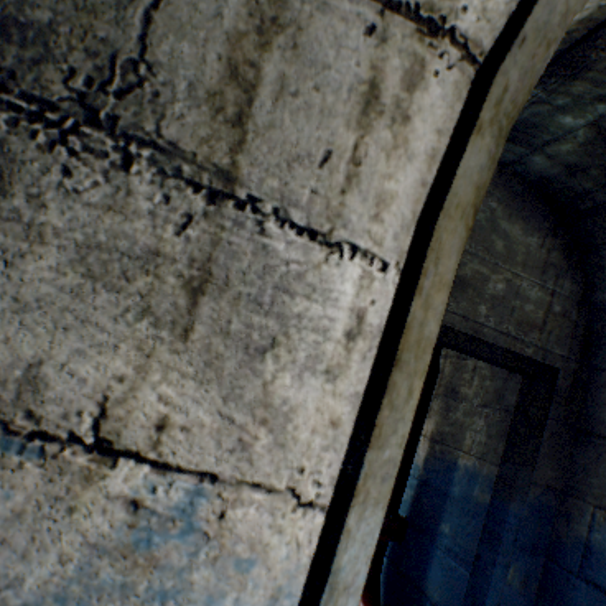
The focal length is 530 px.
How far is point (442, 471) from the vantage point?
3749 millimetres

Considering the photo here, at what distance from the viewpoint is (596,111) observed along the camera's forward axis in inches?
77.1

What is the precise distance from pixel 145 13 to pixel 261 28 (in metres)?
0.14

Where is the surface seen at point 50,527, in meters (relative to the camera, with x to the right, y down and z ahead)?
(-0.27, 0.25, 0.60)

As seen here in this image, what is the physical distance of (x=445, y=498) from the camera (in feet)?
11.8

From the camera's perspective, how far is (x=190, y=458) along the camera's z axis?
64 cm

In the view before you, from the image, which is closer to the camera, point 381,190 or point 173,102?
point 173,102

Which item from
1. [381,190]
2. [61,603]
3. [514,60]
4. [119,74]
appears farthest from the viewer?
[514,60]

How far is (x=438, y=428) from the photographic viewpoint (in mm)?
4000

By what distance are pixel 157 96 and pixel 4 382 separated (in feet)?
1.21

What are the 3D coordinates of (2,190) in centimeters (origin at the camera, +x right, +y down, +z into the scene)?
(-32, -12, 61)

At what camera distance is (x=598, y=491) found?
2.38m

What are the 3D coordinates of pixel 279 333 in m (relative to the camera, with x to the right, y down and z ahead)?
(-0.03, 0.04, 0.67)

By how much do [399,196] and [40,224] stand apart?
44cm

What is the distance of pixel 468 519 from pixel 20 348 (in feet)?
10.8

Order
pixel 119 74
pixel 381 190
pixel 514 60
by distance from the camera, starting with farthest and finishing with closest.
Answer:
pixel 514 60, pixel 381 190, pixel 119 74

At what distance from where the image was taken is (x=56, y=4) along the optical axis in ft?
2.09

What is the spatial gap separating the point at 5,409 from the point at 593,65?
1.92 metres

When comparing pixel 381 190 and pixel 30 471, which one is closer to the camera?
pixel 30 471

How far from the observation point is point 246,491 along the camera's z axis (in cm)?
65

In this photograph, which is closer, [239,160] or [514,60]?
[239,160]

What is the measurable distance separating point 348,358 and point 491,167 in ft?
1.35

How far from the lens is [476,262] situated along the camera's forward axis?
2.58 meters
